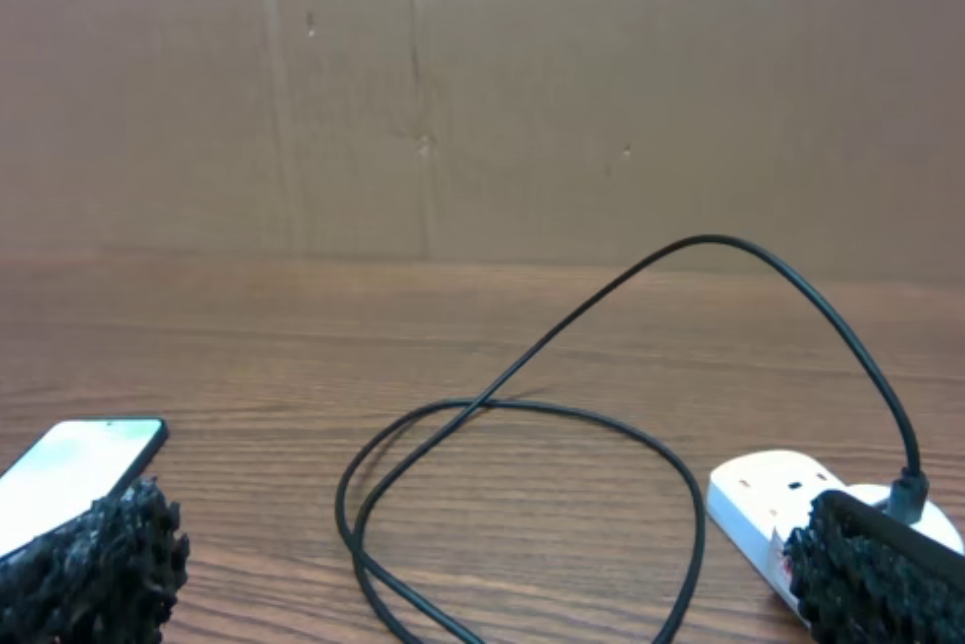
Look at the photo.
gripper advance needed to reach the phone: 0.23 m
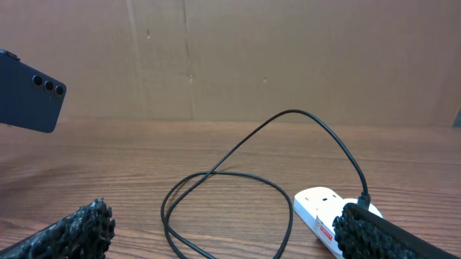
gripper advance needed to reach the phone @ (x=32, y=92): 0.21 m
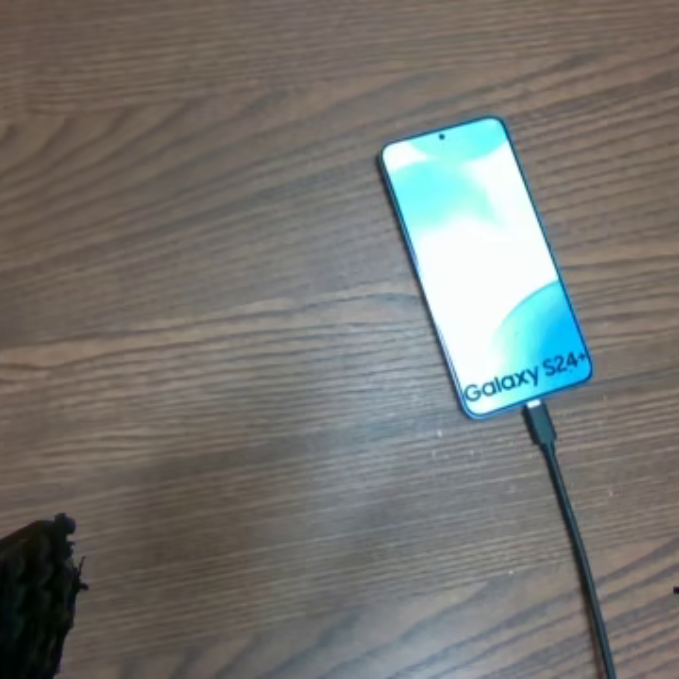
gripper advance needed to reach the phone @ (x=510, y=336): 0.22 m
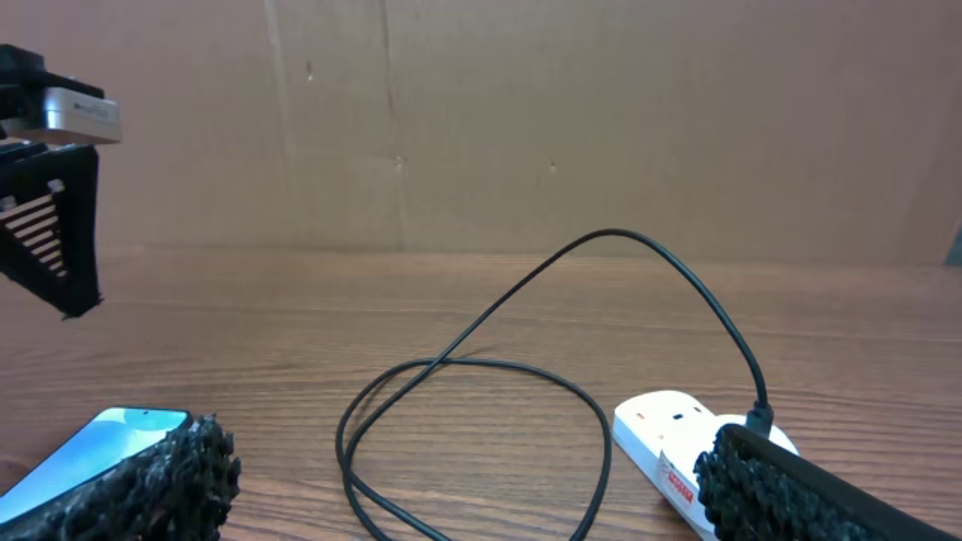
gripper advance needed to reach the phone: 0.20 m
